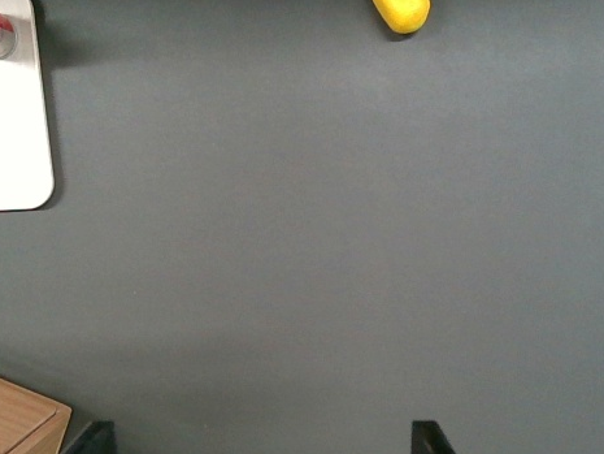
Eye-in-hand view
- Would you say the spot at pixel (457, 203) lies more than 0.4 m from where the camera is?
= Yes.
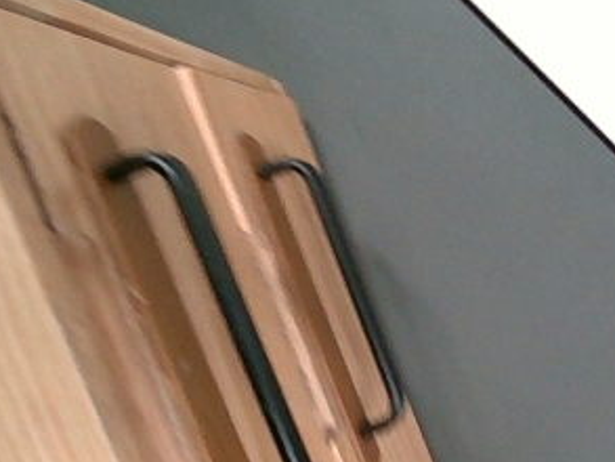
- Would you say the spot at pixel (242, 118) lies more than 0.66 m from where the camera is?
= No.
